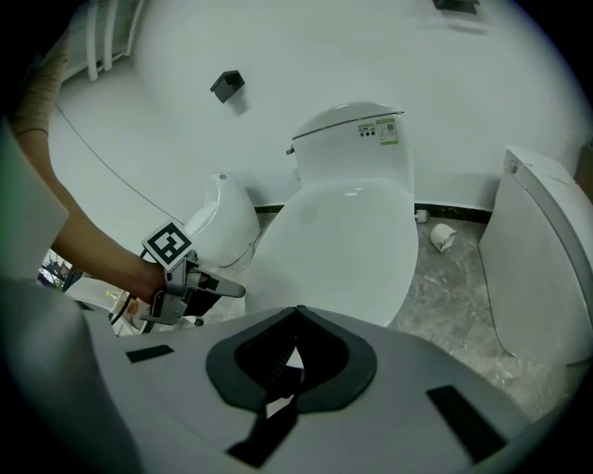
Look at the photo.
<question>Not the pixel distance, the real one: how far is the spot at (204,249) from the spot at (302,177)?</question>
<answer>roughly 84.7 centimeters</answer>
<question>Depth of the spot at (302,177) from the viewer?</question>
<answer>roughly 51.2 centimeters</answer>
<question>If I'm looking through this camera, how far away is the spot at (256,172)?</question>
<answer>roughly 107.1 centimeters</answer>
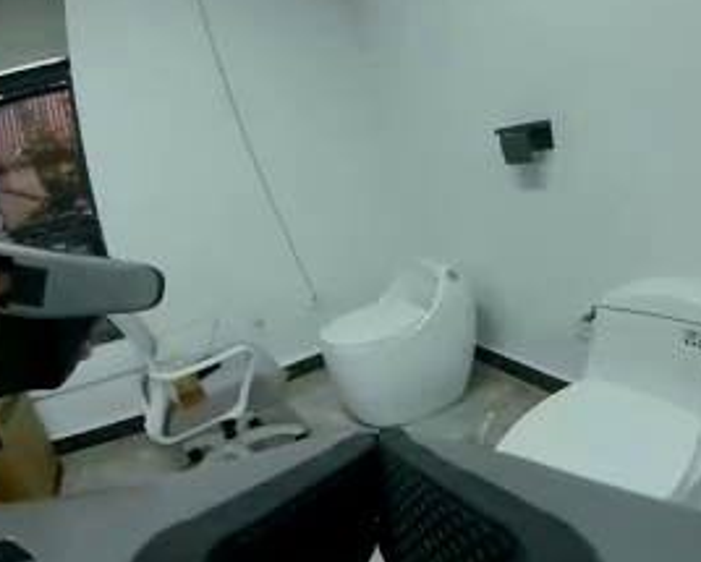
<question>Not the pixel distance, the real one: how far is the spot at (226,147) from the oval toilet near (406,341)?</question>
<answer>roughly 126.9 centimeters</answer>
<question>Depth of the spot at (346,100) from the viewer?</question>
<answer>roughly 204.7 centimeters</answer>
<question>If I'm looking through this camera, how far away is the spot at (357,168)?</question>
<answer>roughly 212.9 centimeters</answer>
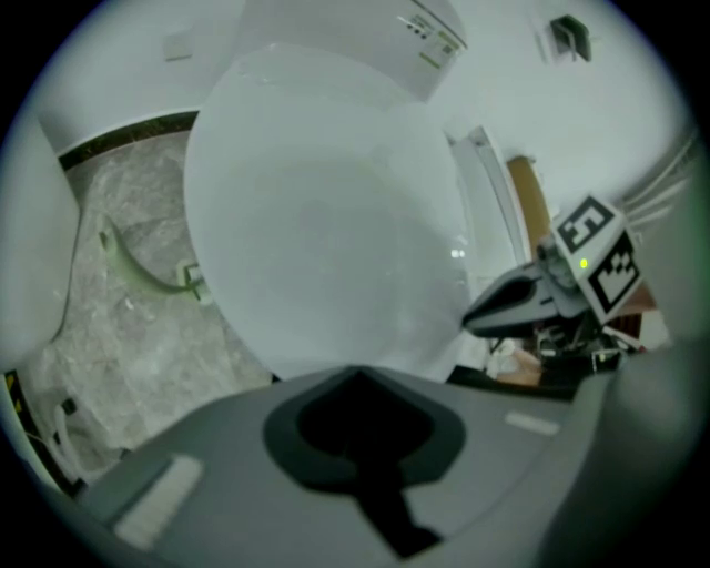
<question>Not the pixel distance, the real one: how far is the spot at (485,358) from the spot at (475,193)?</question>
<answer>roughly 134.4 centimeters</answer>
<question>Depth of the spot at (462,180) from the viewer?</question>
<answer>roughly 58.2 centimeters</answer>
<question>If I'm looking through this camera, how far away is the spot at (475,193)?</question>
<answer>roughly 55.2 centimeters</answer>
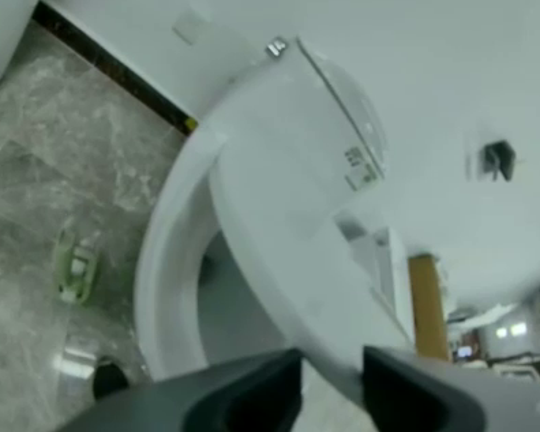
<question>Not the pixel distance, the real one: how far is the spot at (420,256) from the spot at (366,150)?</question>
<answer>roughly 131.0 centimeters</answer>
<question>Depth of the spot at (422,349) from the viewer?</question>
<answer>roughly 90.0 centimeters</answer>
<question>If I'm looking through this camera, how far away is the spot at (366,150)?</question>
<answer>roughly 42.3 centimeters</answer>
